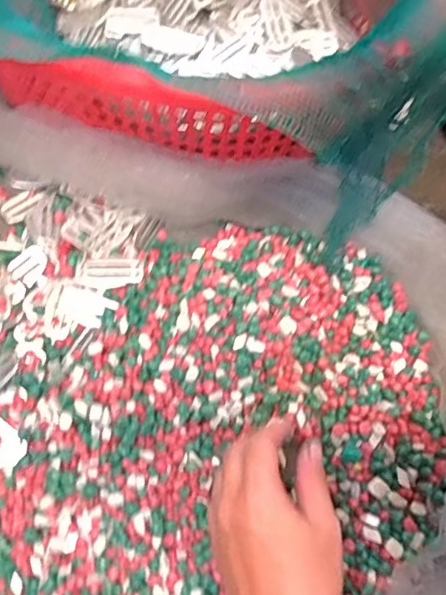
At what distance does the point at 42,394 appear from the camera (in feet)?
1.592

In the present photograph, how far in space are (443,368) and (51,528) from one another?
0.380m

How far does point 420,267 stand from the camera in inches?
21.55

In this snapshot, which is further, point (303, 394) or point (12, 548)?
point (303, 394)

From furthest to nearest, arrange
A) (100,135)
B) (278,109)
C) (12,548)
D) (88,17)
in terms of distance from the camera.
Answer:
(88,17) > (100,135) > (12,548) > (278,109)

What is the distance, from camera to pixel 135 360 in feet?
1.636

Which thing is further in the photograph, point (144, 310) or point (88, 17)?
point (88, 17)

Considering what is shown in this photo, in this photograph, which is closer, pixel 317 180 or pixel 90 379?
pixel 90 379

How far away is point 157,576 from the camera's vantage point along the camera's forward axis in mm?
445

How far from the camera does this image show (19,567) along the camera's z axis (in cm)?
44.7

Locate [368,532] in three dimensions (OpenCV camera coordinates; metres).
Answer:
(0.125, 0.204, 0.478)

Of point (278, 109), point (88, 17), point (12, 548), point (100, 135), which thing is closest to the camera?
point (278, 109)

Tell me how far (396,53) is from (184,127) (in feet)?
0.613

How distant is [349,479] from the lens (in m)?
0.503

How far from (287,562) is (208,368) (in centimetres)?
23.3

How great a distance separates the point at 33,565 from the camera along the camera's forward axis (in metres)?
0.449

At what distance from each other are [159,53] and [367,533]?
0.514m

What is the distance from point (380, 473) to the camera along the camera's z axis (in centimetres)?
49.7

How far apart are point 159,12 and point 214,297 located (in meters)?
0.338

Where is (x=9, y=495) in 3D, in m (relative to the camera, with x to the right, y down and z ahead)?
(-0.187, 0.173, 0.460)

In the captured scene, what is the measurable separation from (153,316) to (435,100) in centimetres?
32.5

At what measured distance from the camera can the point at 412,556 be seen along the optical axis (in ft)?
1.572

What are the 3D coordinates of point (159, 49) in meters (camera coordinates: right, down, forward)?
(-0.069, -0.265, 0.581)
